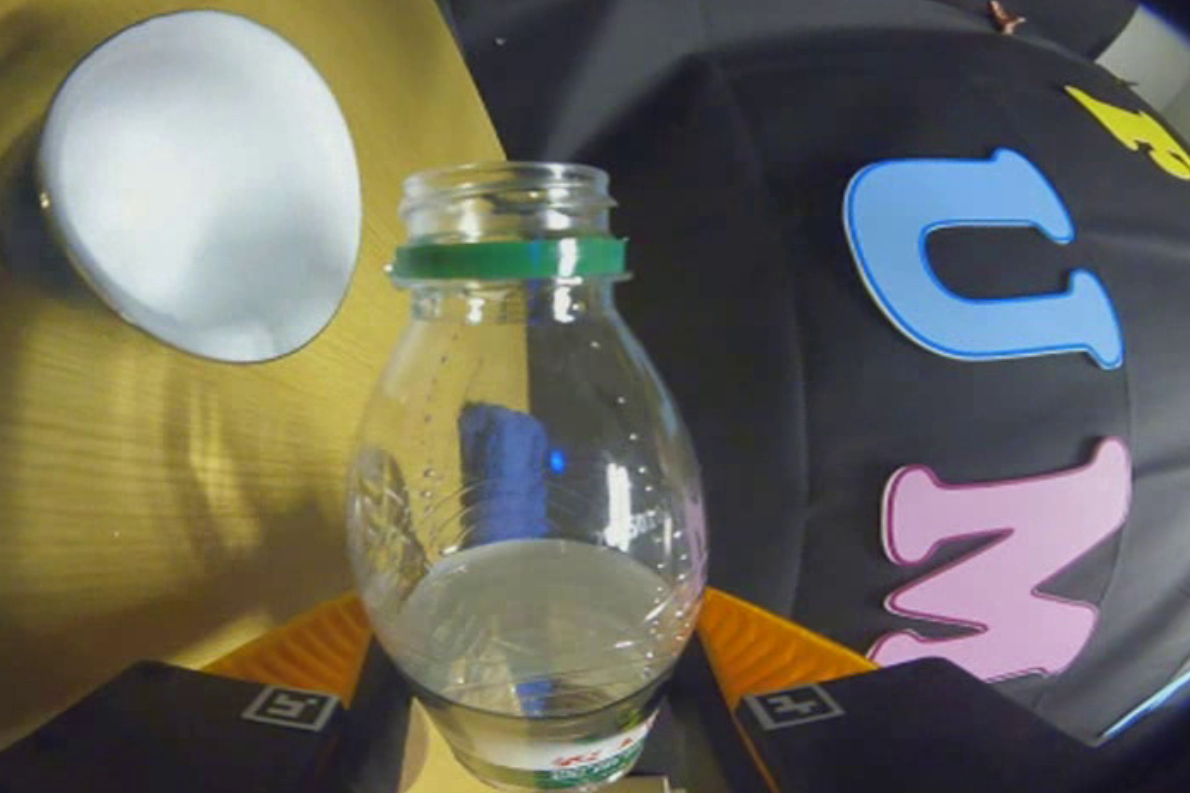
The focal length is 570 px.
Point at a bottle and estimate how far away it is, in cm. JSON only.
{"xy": [529, 541], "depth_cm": 8.4}
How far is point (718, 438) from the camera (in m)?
0.584
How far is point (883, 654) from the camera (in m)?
0.430
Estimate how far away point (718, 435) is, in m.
0.585
